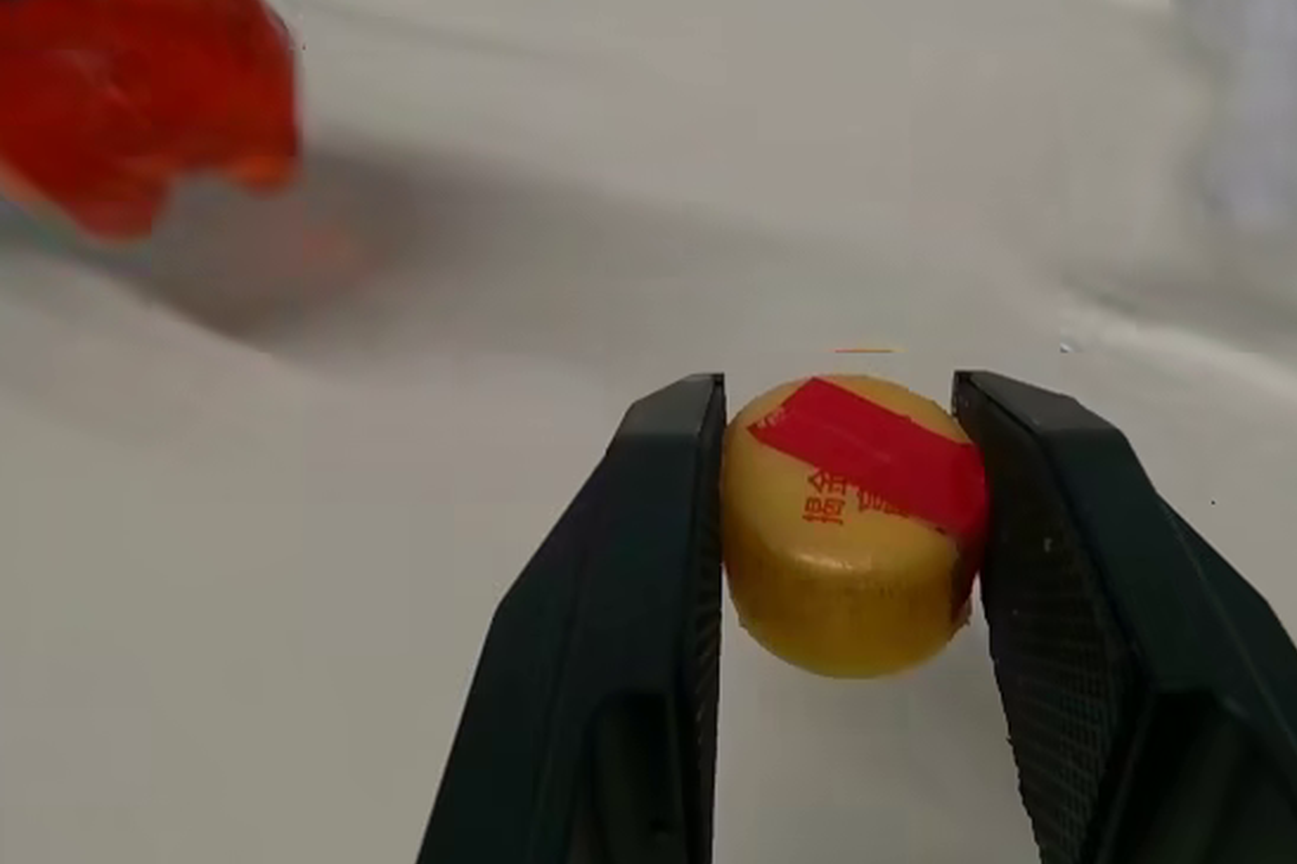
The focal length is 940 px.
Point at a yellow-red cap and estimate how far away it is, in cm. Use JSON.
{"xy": [855, 524], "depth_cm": 8.0}
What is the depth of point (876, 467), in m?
0.085
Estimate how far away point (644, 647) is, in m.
0.062
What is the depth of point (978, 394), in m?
0.091
